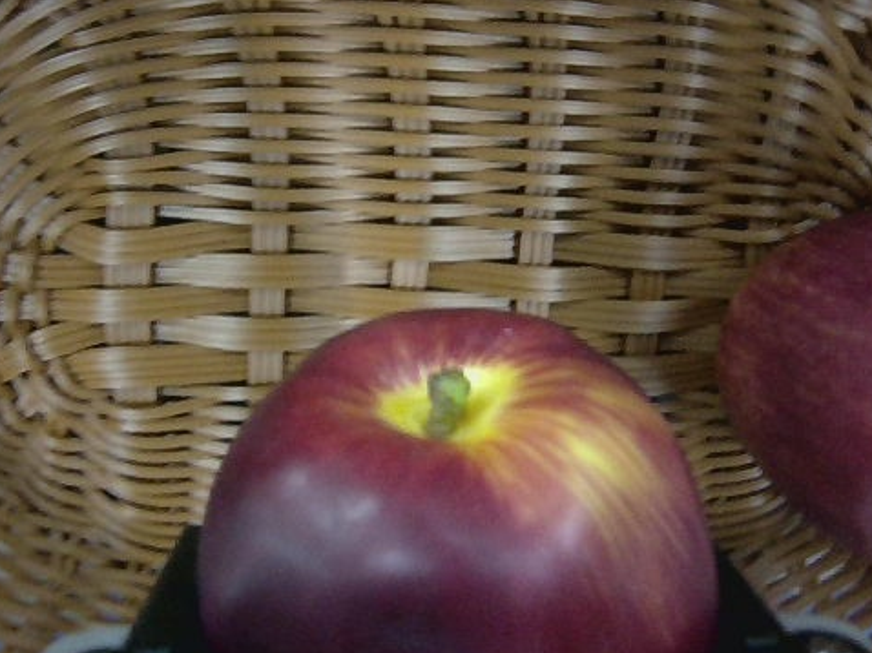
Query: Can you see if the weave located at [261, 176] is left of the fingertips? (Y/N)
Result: Y
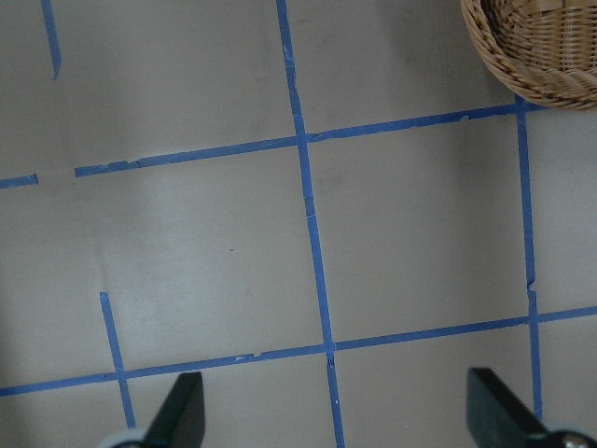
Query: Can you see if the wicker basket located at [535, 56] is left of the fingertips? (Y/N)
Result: N
